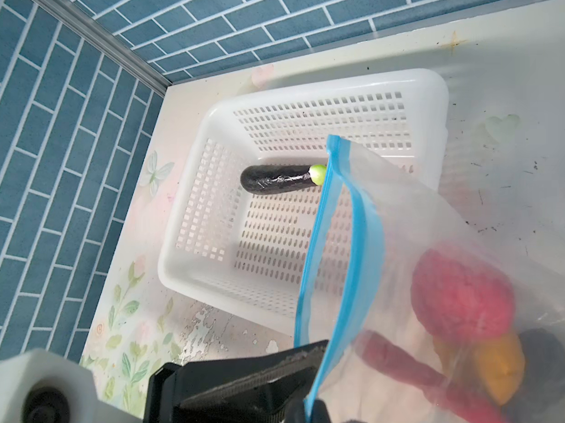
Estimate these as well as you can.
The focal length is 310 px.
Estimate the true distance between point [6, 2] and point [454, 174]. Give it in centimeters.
~80.3 centimeters
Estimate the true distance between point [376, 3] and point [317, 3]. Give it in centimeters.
~9.1 centimeters
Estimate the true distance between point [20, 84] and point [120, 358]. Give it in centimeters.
~52.1 centimeters
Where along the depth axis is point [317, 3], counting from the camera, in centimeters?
~50.8 centimeters
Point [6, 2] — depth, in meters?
~0.625 meters
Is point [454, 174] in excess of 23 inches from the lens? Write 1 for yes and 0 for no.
0
